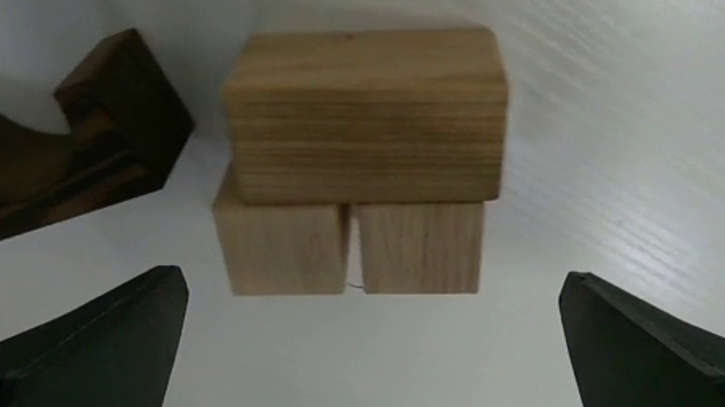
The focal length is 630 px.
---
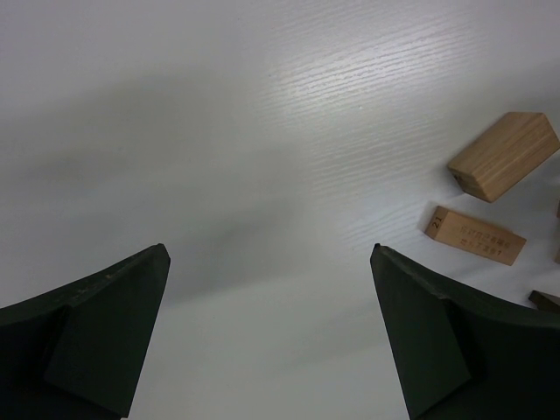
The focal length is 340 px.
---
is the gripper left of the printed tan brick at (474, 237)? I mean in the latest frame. Yes
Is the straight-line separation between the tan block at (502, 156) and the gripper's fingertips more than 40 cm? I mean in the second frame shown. No
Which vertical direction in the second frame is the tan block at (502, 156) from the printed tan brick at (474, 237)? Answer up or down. Up
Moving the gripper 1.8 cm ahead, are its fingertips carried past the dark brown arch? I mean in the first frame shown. No
